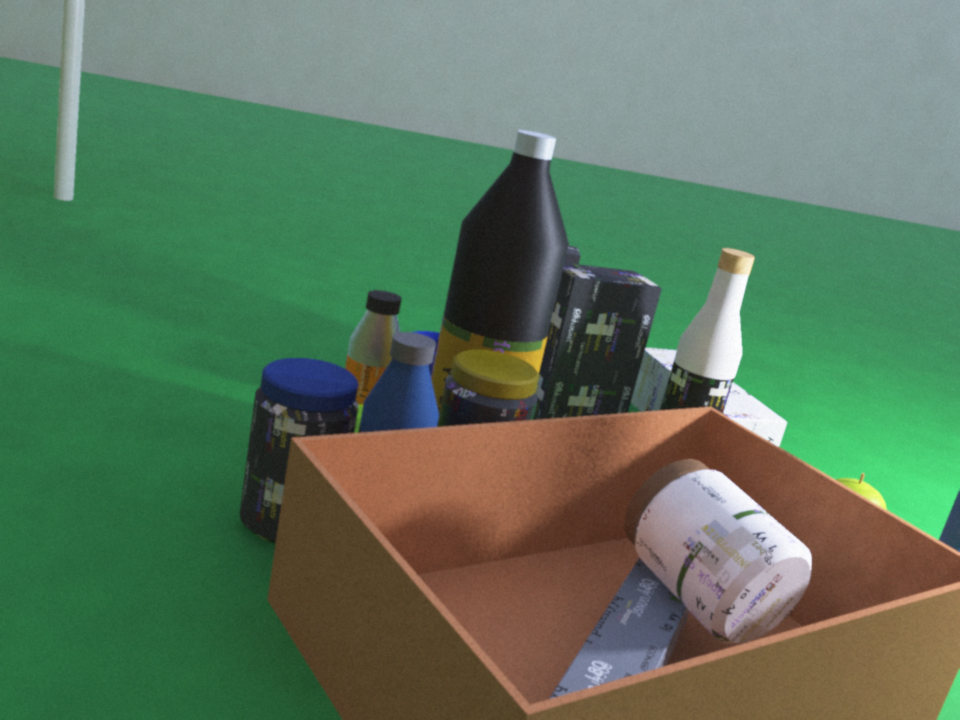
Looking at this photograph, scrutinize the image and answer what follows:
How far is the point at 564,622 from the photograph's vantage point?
672 mm

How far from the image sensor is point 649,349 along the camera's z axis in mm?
1117

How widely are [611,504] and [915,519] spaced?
39.4 cm

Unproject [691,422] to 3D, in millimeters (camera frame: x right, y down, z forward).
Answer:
(176, 52, 794)

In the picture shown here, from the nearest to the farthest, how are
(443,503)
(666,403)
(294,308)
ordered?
(443,503) < (666,403) < (294,308)

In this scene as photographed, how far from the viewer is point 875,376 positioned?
4.803 ft

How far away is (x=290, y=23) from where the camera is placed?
301.9cm

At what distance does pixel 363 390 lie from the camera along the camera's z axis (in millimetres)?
840

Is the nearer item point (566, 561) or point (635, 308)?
point (566, 561)

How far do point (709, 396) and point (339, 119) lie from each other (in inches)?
96.78

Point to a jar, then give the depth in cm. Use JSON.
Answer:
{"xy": [717, 550], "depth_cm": 61.1}

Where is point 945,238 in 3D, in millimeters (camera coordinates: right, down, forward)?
(1663, -434, 3400)

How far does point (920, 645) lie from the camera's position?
585 mm

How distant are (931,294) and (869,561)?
1782 mm

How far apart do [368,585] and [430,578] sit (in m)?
0.183

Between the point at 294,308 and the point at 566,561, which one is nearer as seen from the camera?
the point at 566,561

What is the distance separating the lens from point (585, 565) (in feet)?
2.464

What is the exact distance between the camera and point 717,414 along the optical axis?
0.796 metres
